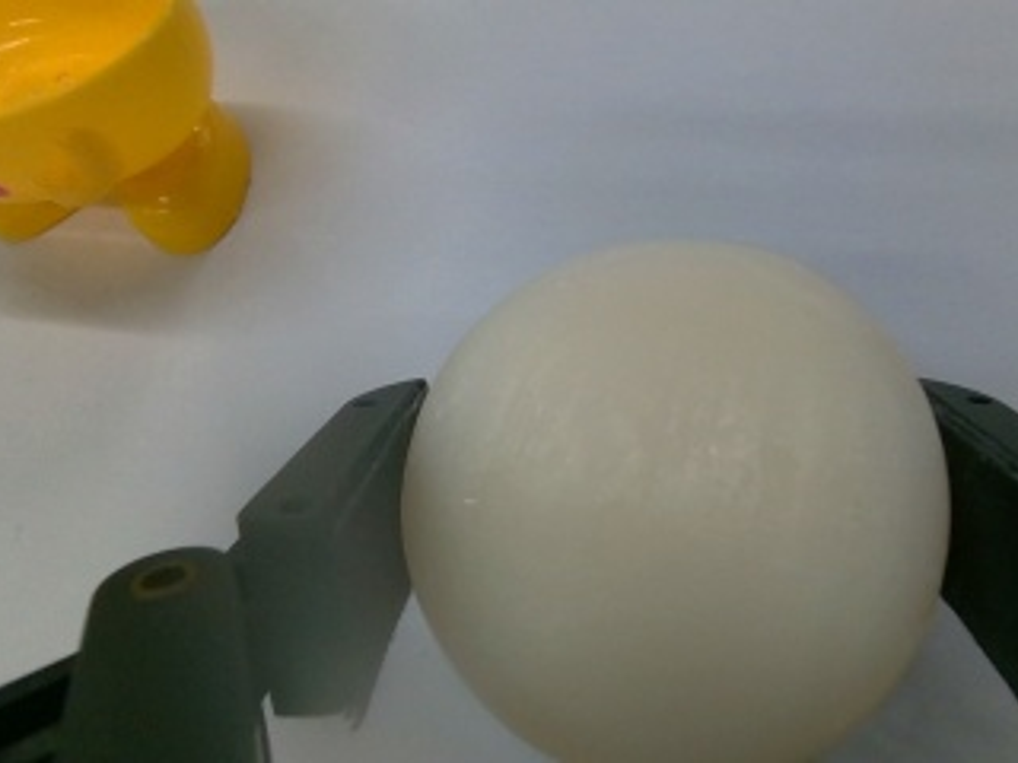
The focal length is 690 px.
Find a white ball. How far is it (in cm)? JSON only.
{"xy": [676, 516], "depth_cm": 7.1}
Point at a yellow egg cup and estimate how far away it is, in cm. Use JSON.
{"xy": [77, 119], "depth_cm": 14.0}
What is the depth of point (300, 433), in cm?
15.8
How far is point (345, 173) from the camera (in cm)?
18.8
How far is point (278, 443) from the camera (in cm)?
15.8
